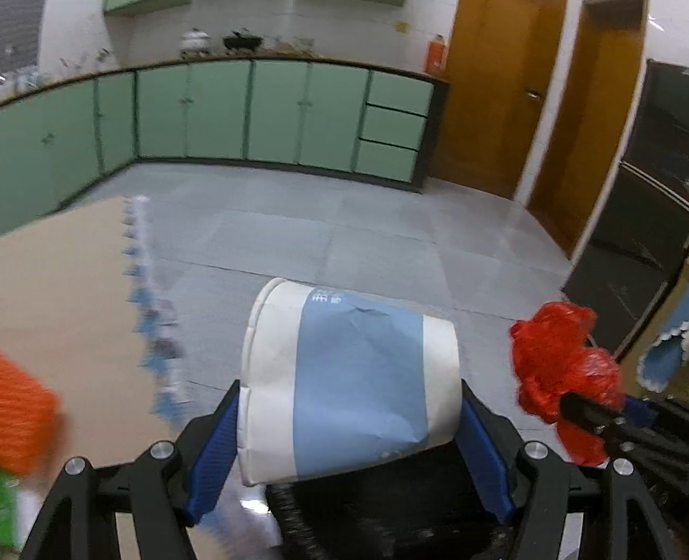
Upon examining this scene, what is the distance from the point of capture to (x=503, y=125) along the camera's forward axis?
231.5cm

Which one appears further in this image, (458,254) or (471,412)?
(458,254)

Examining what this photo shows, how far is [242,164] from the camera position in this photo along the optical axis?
6.921ft

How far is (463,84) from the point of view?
216.3 centimetres

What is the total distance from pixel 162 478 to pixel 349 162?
7.070 ft

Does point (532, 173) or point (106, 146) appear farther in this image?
point (532, 173)

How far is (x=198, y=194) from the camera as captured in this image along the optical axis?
168.3 centimetres

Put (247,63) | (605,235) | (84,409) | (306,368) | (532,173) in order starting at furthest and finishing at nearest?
(532,173), (247,63), (605,235), (84,409), (306,368)

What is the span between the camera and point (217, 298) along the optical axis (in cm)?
101.2

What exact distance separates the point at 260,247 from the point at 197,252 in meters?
0.258

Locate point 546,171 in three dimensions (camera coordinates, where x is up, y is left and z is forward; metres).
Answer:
(0.966, -1.724, 2.333)

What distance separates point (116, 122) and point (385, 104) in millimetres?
1851

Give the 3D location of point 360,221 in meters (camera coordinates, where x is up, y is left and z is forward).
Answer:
(0.292, -0.080, 1.621)

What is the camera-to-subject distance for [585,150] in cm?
193.2

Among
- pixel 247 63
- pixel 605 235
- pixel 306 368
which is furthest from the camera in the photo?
pixel 247 63

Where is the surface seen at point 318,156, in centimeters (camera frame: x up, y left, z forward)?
(81.3, 17.2, 204.7)

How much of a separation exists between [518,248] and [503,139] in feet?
4.106

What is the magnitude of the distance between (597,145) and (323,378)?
2.745m

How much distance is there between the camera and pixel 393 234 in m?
1.567

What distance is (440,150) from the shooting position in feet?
8.192

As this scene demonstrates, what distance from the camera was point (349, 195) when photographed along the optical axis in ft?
6.206

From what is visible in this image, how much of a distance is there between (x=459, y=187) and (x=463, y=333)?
1.832 meters
